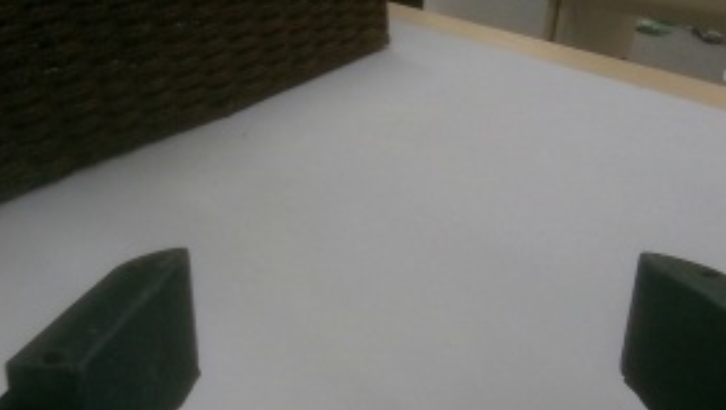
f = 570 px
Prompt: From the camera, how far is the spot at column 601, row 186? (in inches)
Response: 13.1 in.

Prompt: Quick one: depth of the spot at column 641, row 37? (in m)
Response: 2.332 m.

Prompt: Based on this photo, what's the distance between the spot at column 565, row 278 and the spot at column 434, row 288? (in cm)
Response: 6.3 cm.

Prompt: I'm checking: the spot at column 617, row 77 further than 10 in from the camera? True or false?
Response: True.

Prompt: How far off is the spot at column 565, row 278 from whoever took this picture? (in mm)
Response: 270 mm.

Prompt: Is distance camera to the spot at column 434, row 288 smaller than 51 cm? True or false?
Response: True.

